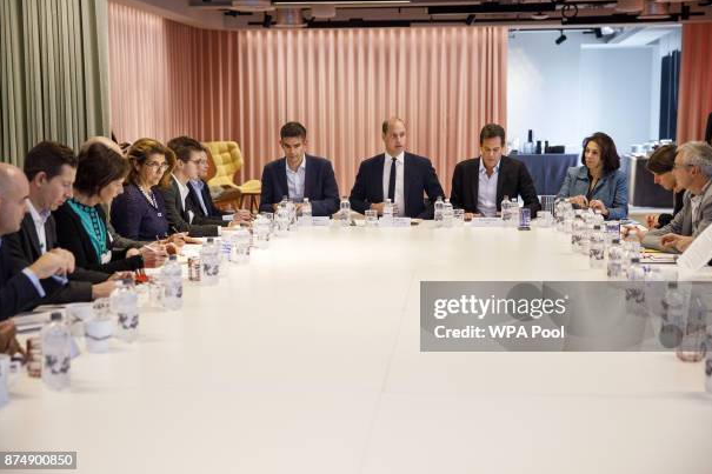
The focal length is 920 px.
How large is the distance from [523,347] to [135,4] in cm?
773

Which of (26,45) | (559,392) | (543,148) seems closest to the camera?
(559,392)

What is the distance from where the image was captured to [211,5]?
360 inches

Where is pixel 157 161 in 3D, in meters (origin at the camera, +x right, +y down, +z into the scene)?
(-1.19, -0.45, 5.48)

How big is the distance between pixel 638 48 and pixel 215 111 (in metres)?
9.25

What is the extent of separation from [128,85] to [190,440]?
874cm

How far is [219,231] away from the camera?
5.96 metres

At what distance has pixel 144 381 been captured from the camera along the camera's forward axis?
2.48 meters

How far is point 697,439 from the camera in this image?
2.06 metres

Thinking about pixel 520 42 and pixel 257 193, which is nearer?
pixel 257 193

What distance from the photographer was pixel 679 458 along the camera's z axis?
1958mm

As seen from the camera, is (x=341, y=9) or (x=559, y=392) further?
(x=341, y=9)

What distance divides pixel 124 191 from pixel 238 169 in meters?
6.51

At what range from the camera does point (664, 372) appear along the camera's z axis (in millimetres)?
2606

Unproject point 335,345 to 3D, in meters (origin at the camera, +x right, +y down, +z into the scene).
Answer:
(-0.06, 0.34, 2.91)

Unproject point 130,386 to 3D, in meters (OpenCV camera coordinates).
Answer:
(-0.60, 0.40, 2.43)

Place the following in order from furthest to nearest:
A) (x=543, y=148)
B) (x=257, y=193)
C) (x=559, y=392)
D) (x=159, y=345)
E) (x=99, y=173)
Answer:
(x=543, y=148), (x=257, y=193), (x=99, y=173), (x=159, y=345), (x=559, y=392)

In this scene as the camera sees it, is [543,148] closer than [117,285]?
No

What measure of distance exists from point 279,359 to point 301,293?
1.08 m

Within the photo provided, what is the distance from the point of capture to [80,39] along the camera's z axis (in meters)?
7.11

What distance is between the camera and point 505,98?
1246 centimetres

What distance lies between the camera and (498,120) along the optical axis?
12446mm

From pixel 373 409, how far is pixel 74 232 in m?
2.47
